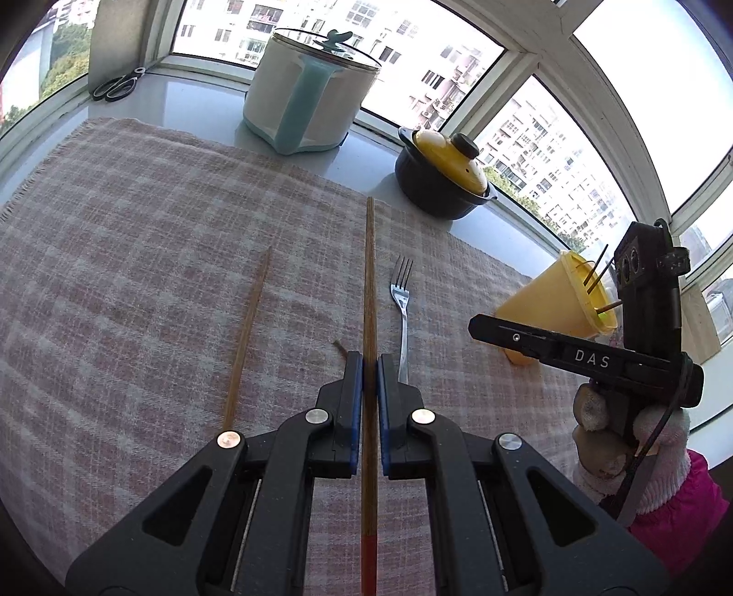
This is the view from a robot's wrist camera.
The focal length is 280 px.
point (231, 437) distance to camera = 6.5 centimetres
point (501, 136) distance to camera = 51.7 centimetres
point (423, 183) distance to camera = 38.6 centimetres
